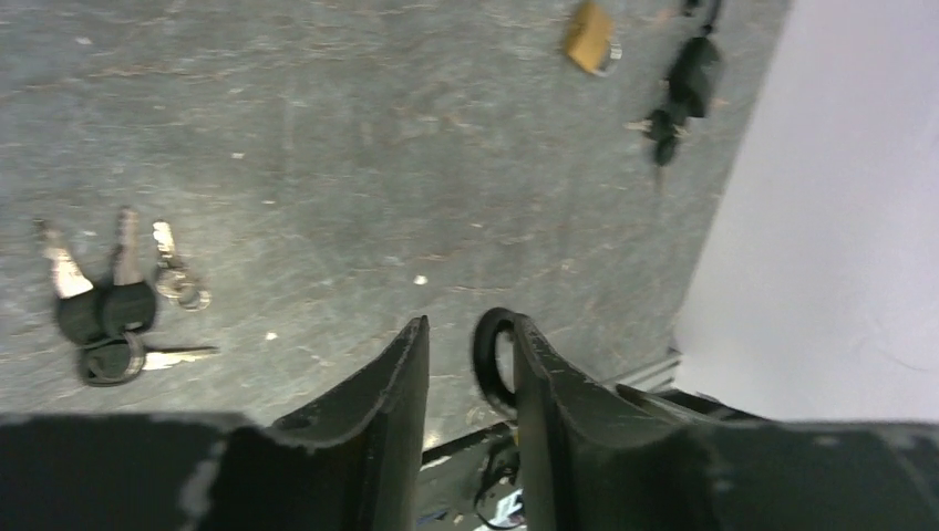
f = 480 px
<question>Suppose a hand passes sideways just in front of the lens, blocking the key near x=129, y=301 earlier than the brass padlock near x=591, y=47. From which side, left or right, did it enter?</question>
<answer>left</answer>
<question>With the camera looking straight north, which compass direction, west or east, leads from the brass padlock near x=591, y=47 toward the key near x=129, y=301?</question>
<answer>west</answer>
